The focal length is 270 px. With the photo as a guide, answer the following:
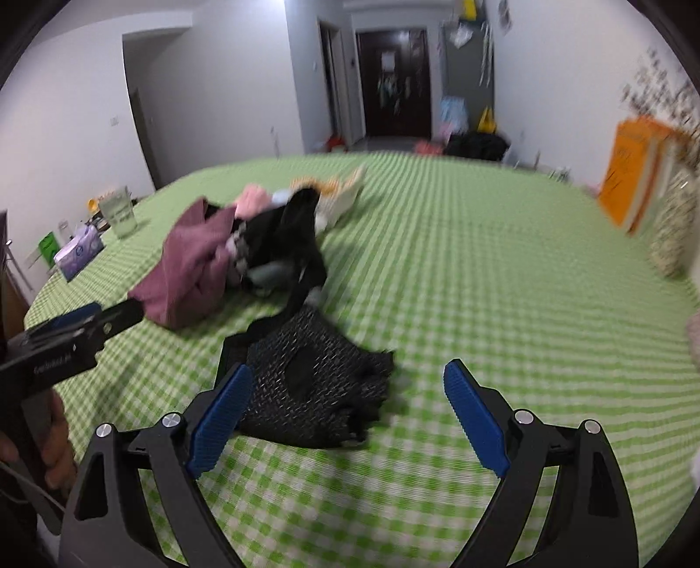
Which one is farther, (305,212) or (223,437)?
(305,212)

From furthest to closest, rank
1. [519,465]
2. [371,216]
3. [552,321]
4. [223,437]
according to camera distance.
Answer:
[371,216] → [552,321] → [223,437] → [519,465]

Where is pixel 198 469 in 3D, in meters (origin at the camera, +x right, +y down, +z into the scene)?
(-0.043, 0.052, 0.055)

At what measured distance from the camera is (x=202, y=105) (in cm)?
243.8

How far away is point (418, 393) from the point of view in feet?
0.537

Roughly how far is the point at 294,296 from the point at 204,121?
368.1 centimetres

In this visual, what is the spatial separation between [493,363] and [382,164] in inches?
19.50

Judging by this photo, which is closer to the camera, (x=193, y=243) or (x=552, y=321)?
(x=552, y=321)

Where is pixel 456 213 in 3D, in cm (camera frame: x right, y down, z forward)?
(15.1, -10.6, 34.6)

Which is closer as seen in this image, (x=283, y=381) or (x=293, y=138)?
(x=283, y=381)

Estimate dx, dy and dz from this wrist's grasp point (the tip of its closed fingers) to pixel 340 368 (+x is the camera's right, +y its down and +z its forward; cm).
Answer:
(-0.6, 1.1, 3.0)

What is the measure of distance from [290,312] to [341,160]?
510 mm

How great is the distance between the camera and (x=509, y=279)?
236 millimetres

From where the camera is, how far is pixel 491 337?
18.9 centimetres

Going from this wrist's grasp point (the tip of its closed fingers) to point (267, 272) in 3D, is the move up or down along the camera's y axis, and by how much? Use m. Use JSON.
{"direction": "up", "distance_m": 0.051}

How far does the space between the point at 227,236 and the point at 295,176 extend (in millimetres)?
341

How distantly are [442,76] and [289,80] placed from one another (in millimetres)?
1600

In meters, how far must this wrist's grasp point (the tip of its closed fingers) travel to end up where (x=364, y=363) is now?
0.035

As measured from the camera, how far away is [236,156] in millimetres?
2851

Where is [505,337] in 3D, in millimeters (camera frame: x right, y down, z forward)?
(125, 39, 187)

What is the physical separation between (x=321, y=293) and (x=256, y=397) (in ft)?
0.386

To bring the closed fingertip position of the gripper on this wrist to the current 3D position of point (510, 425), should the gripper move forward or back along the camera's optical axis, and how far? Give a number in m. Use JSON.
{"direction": "back", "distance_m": 0.064}

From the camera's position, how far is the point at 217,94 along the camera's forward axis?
2.311 meters

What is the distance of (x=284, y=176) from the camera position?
0.538 metres

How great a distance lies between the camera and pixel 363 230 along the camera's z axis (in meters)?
0.326

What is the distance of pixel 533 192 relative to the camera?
41.1 cm

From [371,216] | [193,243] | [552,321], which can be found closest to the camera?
[552,321]
